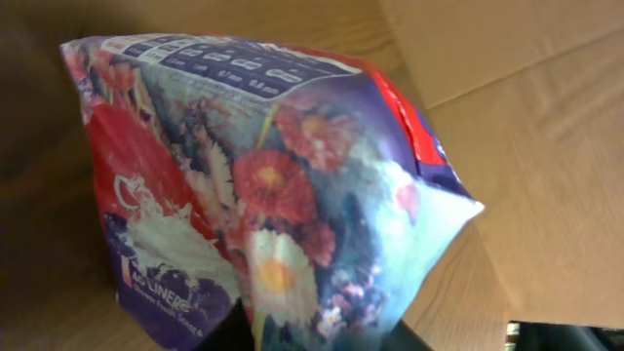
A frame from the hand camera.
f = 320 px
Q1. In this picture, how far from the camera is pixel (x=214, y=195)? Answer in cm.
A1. 7.7

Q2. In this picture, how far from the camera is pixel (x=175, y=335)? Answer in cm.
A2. 12.6

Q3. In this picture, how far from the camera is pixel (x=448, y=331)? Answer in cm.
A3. 40.4

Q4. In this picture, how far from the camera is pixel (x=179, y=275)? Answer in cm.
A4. 11.4

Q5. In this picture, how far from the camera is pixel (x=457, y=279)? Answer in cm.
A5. 46.1

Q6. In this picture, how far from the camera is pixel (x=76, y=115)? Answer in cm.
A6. 16.7

